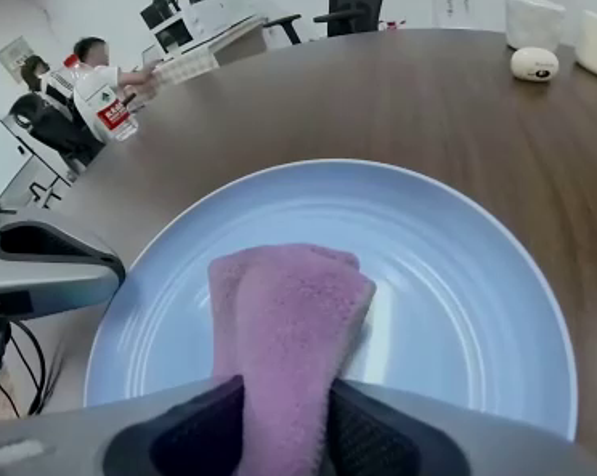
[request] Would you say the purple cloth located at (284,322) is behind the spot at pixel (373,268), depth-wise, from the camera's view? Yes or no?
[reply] No
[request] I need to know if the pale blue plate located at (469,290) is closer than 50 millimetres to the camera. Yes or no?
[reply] No
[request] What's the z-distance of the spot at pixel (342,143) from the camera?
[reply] 226 millimetres
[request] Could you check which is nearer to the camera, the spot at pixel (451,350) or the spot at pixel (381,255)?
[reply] The spot at pixel (451,350)
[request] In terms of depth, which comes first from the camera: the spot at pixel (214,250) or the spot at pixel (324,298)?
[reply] The spot at pixel (324,298)
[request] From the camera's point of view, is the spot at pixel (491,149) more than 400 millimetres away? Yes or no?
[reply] No
